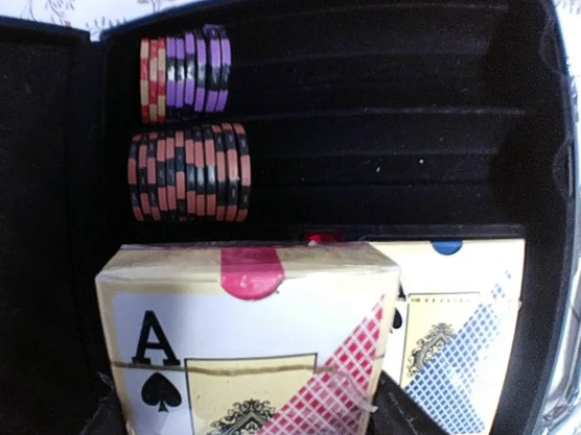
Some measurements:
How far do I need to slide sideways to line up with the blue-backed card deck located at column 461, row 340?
0.082 m right
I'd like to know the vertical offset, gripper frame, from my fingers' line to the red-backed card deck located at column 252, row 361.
0.029 m up
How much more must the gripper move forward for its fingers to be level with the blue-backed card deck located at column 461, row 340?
about 0.021 m
